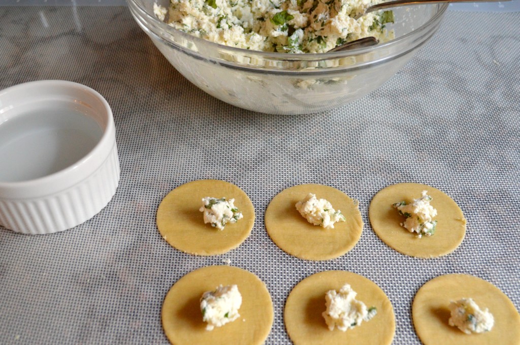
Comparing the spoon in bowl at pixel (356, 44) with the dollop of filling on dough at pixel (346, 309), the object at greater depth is the spoon in bowl.
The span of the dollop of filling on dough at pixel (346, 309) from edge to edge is three centimetres.
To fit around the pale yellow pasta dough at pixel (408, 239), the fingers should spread seven centimetres.
